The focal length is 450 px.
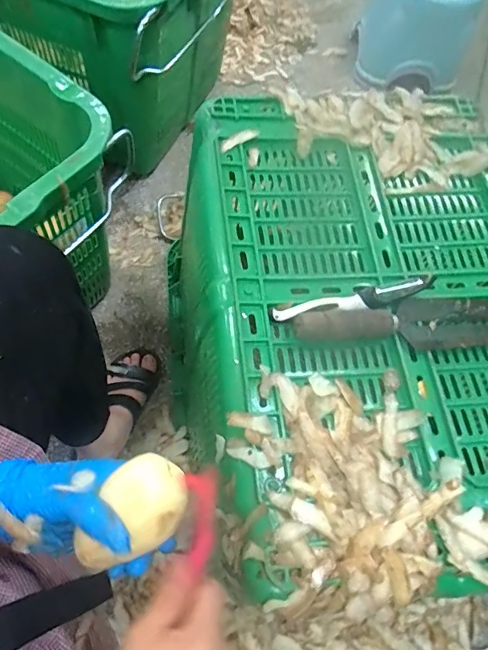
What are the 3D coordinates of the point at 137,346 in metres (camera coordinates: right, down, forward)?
(-0.193, 0.041, 0.796)

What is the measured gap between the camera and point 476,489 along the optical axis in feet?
1.346

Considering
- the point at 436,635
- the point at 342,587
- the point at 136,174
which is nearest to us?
the point at 342,587

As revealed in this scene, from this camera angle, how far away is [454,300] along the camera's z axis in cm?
49.6

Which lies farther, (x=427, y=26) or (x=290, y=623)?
(x=427, y=26)

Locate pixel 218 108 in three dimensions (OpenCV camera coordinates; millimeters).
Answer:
(-33, -259, 561)

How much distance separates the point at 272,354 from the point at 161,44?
54.2cm

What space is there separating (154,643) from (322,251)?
1.315 feet

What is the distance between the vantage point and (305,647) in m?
0.588

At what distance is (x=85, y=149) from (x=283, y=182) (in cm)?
23.2

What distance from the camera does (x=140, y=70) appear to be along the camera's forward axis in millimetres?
688

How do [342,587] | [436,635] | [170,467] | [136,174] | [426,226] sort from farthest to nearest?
[136,174], [436,635], [426,226], [342,587], [170,467]

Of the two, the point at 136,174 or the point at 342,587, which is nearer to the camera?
the point at 342,587

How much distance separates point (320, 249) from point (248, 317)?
124 mm

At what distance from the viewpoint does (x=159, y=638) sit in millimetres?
265

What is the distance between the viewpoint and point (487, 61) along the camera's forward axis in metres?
1.162

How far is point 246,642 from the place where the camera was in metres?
0.583

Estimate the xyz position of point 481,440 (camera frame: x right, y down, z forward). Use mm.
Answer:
(224, 111, 438)

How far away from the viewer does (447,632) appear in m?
0.654

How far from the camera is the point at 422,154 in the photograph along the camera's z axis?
1.891 feet

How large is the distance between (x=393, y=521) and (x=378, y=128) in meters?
0.449

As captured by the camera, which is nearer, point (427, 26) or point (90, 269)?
point (90, 269)

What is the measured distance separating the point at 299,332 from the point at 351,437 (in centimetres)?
10.9
